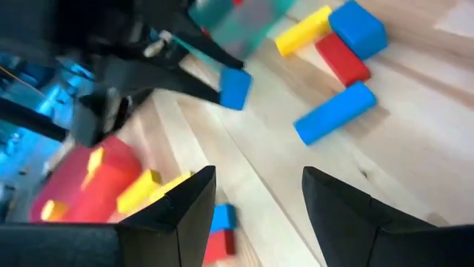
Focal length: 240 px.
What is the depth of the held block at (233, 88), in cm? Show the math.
True span ≈ 2.5 cm
Opposite edges: (230, 108), (237, 70)
Span in pixels = sqrt((237 - 230)^2 + (108 - 70)^2) = 39 px
Depth = focal length * true span / span in pixels = 240 * 2.5 / 39 = 15.4 cm
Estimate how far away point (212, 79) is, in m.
0.39
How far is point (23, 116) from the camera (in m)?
2.20
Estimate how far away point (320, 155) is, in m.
0.23
